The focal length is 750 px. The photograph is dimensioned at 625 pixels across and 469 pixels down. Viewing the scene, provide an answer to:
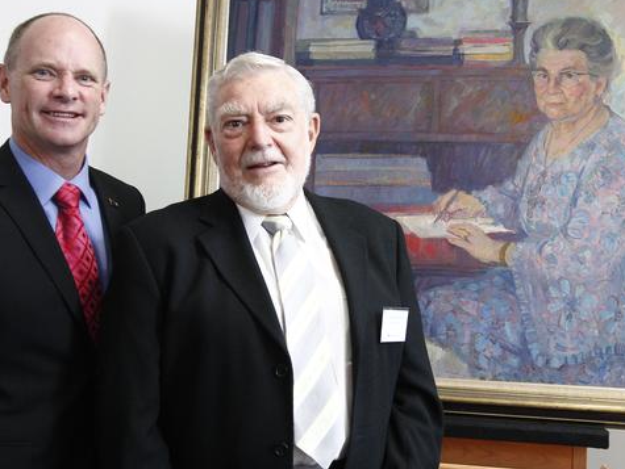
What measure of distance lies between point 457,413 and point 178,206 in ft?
3.55

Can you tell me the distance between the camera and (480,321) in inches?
87.4

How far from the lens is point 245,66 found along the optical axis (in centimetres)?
157

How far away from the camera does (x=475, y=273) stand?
224 centimetres

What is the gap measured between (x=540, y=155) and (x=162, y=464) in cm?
142

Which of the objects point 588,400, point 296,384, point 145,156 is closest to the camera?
point 296,384

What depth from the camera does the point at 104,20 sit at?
9.32 feet

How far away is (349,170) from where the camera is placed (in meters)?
2.35

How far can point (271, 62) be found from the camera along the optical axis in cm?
158

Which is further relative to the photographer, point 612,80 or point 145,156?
point 145,156

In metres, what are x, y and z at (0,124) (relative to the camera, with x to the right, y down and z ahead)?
(-1.22, -0.43, 2.84)

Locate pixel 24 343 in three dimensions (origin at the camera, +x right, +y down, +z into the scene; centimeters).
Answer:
(-59, 22, 150)

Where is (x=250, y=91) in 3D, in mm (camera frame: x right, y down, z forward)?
(-129, -299, 1543)

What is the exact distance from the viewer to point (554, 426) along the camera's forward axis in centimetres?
210

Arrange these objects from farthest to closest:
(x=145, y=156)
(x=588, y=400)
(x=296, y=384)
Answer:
(x=145, y=156)
(x=588, y=400)
(x=296, y=384)

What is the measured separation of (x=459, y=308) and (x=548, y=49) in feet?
2.67

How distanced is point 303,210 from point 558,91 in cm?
102

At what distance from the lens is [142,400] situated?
4.67 feet

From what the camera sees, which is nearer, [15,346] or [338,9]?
[15,346]

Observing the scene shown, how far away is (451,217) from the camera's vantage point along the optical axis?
2.28 metres

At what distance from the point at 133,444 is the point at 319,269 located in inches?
20.1

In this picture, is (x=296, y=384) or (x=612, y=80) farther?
(x=612, y=80)

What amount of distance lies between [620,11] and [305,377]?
149cm
